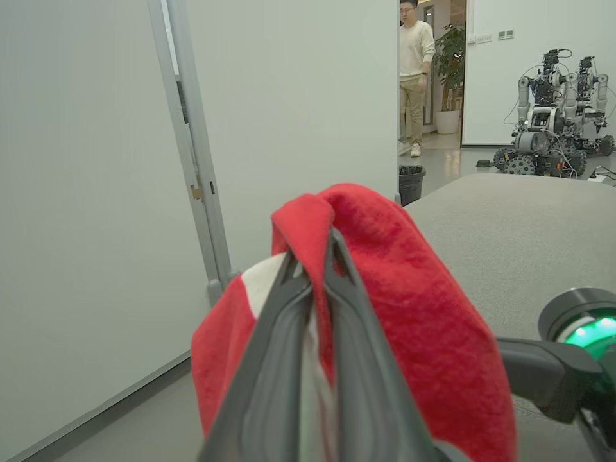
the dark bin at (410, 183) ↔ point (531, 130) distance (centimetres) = 161.6
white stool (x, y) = not visible
